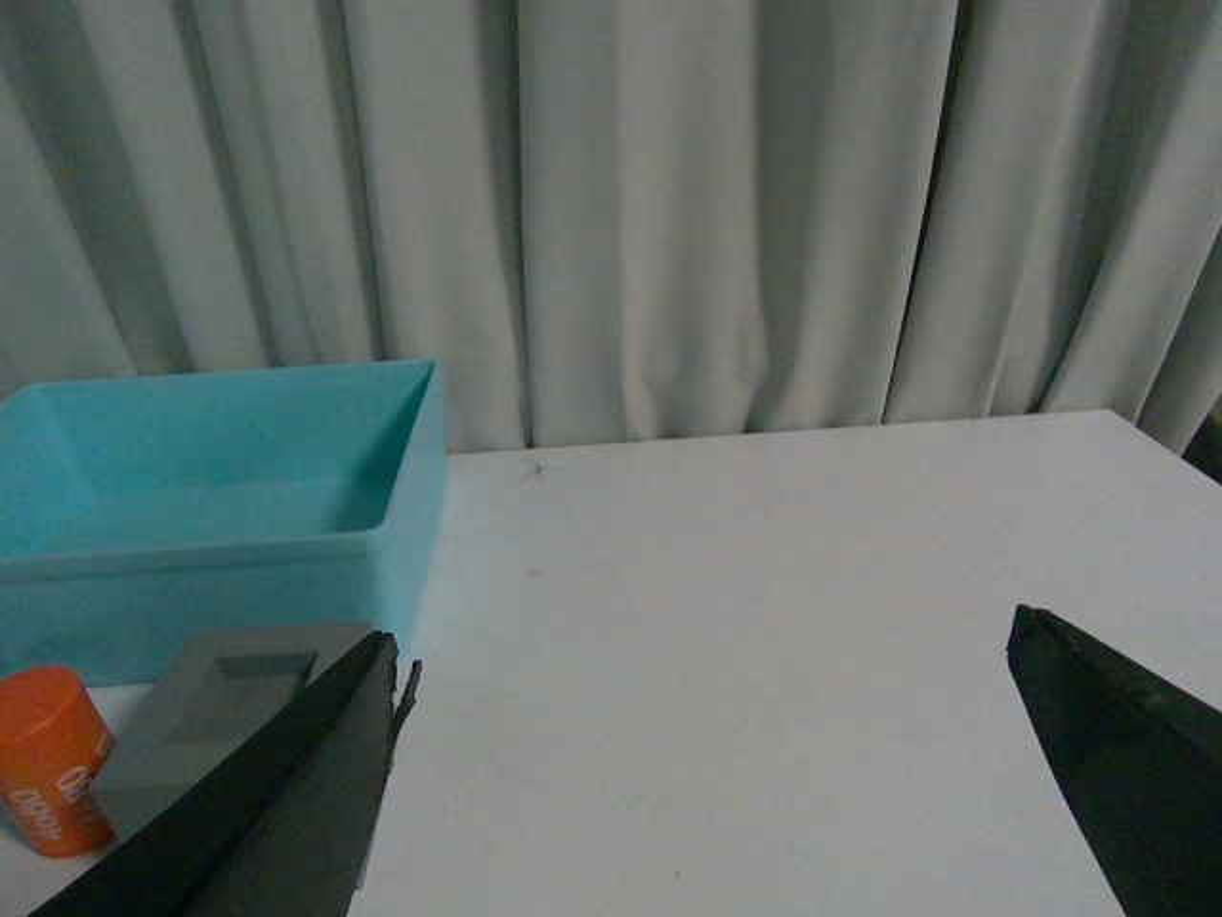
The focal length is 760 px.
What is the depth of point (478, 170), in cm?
56.3
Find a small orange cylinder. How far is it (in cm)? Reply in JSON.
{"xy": [58, 744], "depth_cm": 33.5}
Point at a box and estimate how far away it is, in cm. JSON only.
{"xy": [260, 497], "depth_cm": 62.7}
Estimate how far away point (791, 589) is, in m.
0.52
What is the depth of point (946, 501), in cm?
60.4
